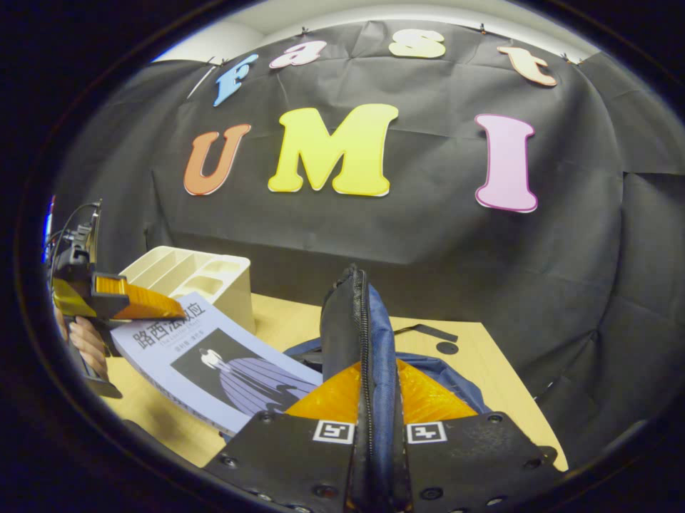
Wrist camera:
Estimate depth: pixel (342, 358).
It's 14.3 cm away.

Estimate depth: pixel (388, 189).
It's 55.6 cm away.

Estimate depth: pixel (579, 278).
It's 39.2 cm away.

